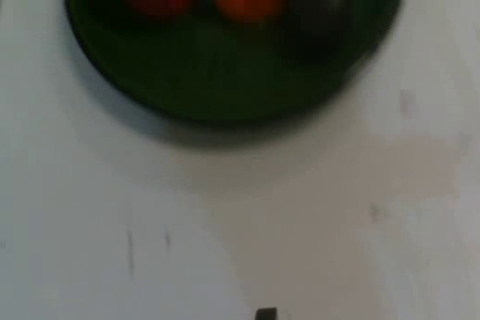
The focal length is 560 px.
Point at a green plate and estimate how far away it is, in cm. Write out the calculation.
Pixel: (204, 69)
Opposite edges: (93, 63), (361, 63)
Size in pixels = 361 - 93 = 268 px
Real size ~ 16.3 cm
Depth = focal length * real size / size in pixels = 560 * 16.3 / 268 = 34.1 cm
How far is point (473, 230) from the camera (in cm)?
34.9
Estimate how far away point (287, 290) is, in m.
0.345
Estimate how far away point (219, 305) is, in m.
0.344
